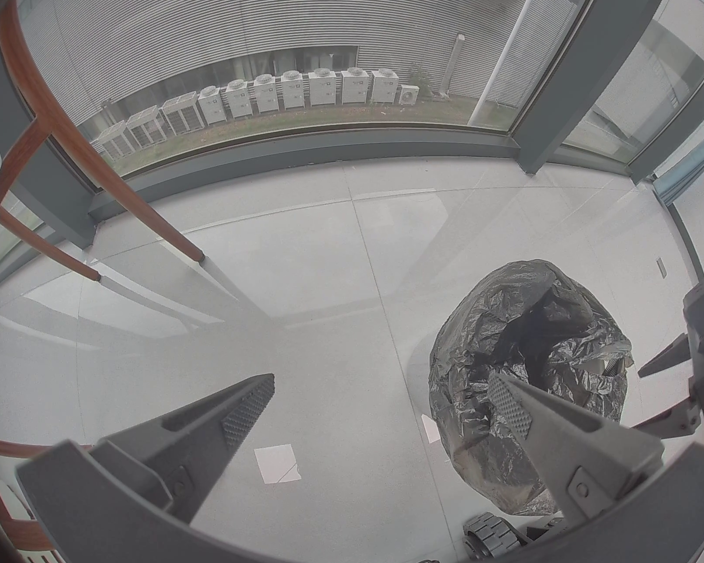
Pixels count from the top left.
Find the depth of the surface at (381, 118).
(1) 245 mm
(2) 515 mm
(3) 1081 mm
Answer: 2
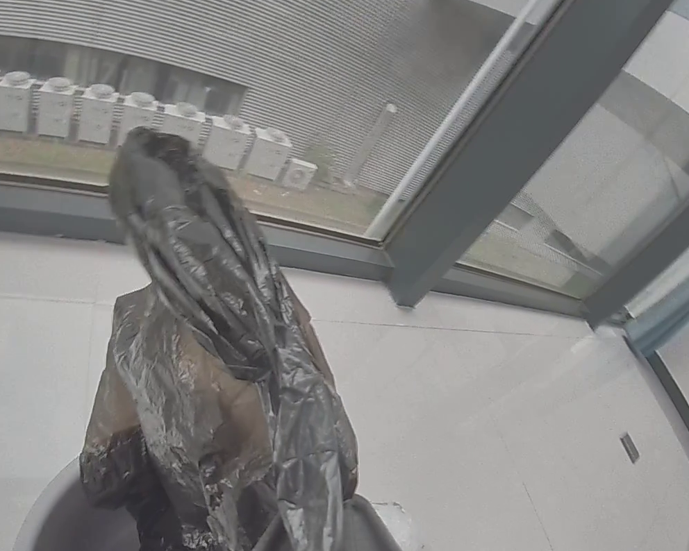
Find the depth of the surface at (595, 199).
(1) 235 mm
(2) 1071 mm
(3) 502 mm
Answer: 2
